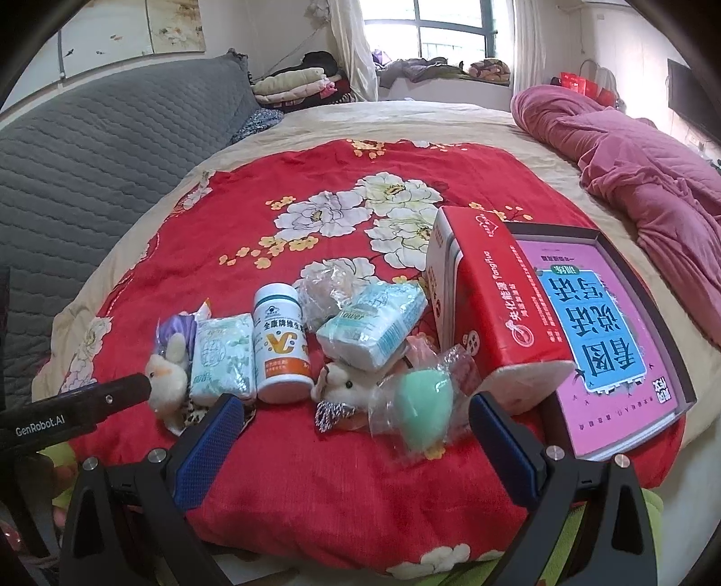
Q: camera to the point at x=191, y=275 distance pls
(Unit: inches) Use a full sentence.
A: The point at x=191, y=275 appears at a camera distance of 13.9in.
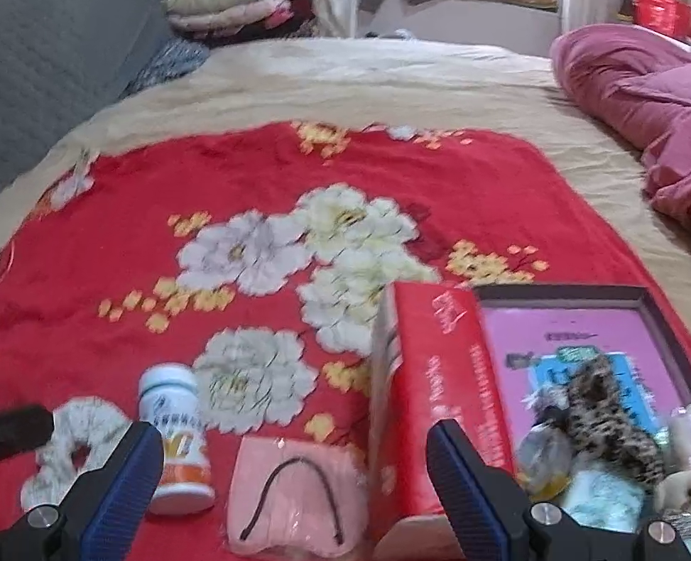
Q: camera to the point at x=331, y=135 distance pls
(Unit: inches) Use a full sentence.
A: The point at x=331, y=135 appears at a camera distance of 27.7in.
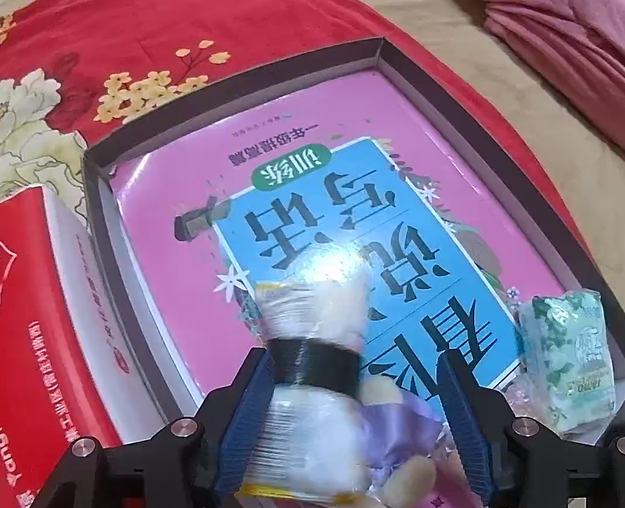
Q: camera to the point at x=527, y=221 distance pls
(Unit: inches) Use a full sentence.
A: The point at x=527, y=221 appears at a camera distance of 7.8in.
